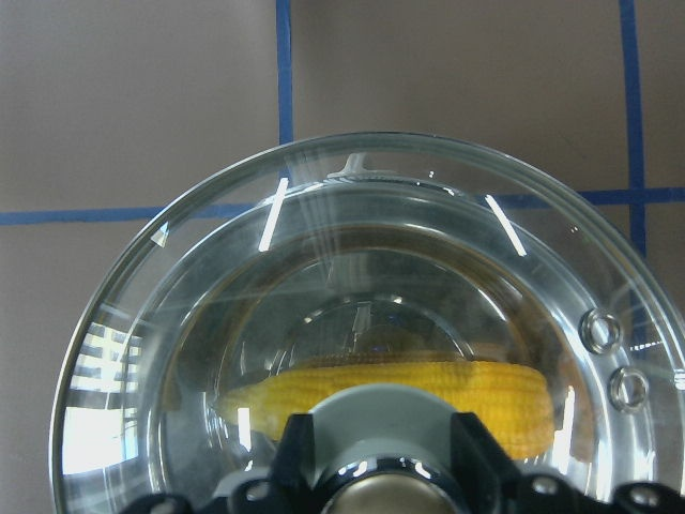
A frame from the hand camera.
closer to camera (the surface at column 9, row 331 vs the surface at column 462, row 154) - the surface at column 462, row 154
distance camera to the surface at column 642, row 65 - 335 mm
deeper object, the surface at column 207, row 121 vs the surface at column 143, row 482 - the surface at column 207, row 121
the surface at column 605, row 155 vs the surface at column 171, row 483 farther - the surface at column 605, row 155
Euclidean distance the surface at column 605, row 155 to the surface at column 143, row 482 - 337 mm
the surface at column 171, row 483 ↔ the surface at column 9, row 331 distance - 232 mm
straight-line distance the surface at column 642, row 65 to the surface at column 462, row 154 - 210 mm
